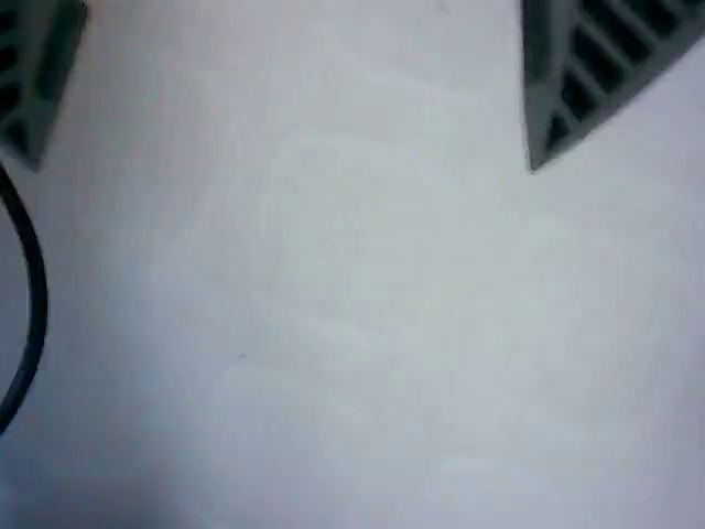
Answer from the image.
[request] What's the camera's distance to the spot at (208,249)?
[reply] about 27.1 centimeters
